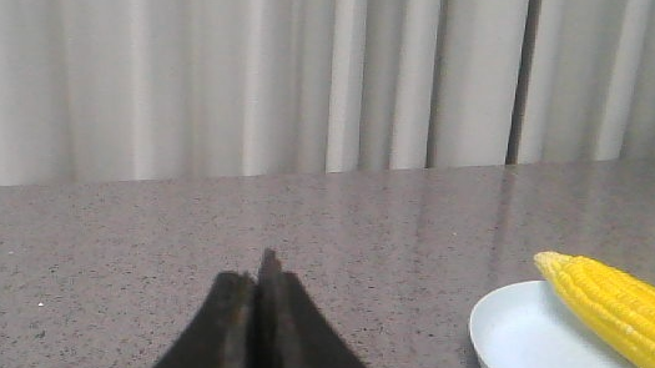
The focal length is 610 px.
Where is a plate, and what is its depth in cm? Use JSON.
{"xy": [542, 359], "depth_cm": 40.4}
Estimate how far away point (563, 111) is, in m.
0.84
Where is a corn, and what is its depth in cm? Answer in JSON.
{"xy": [611, 301], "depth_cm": 40.7}
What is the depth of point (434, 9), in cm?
75.1
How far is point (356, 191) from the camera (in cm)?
71.5
